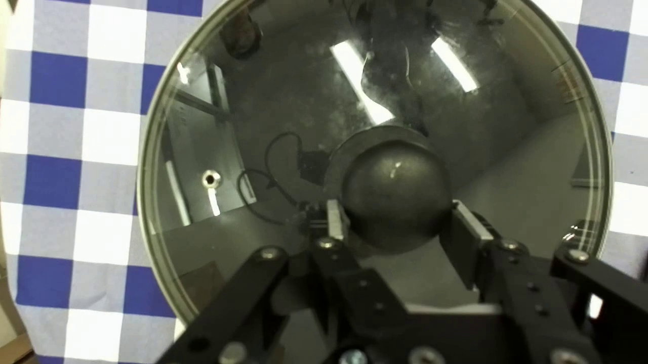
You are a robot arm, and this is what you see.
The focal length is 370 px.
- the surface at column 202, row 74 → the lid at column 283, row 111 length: 5.0 centimeters
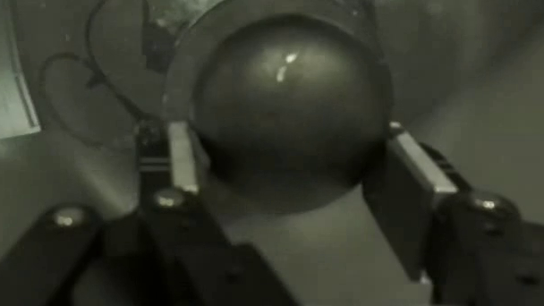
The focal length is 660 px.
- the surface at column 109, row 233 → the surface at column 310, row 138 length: 5.7 centimeters
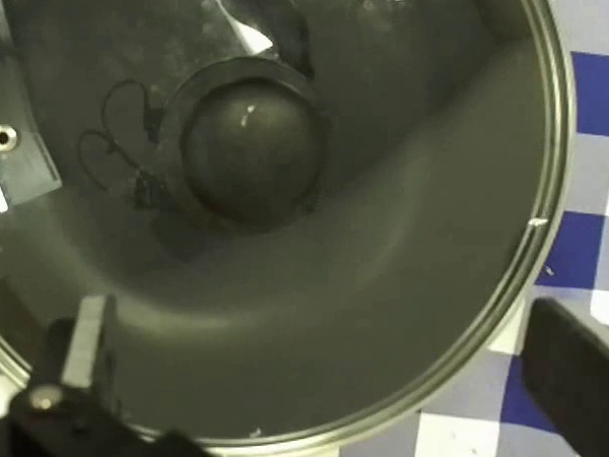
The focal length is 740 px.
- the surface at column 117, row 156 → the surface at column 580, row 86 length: 24.1 centimeters
